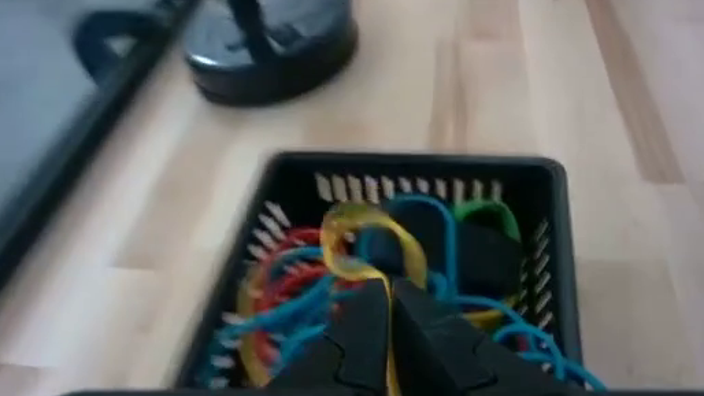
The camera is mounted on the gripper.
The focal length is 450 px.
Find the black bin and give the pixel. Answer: (417, 173)
